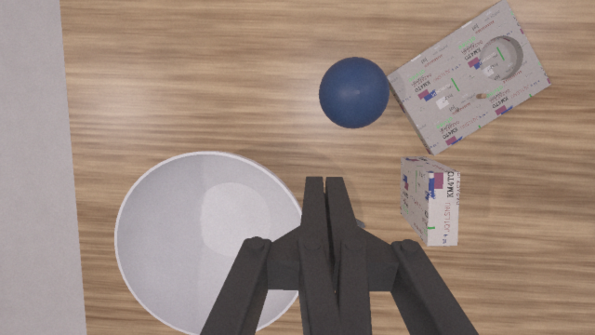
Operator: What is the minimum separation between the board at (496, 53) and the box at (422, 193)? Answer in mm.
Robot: 5 mm
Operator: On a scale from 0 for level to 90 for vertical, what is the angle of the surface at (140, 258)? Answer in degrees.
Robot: 72 degrees
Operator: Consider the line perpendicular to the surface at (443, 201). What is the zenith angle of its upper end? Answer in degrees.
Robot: 0 degrees
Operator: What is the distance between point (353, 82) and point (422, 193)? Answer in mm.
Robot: 112 mm
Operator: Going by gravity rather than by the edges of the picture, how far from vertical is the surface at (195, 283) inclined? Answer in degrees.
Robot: 34 degrees
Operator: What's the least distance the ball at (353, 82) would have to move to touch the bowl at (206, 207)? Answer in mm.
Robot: 74 mm
